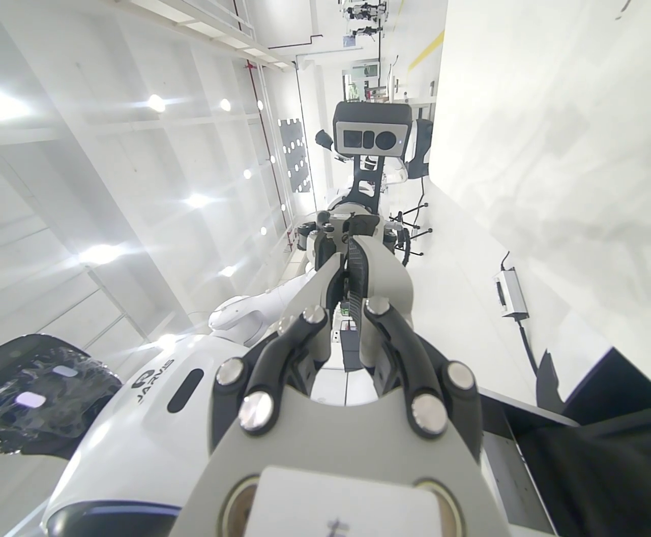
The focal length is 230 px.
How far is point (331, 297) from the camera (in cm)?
11.8
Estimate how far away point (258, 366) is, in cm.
8.2
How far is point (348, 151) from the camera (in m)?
0.22
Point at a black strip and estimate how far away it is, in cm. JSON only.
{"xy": [179, 399], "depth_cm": 36.2}
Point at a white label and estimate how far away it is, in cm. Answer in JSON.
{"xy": [295, 502], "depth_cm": 5.3}
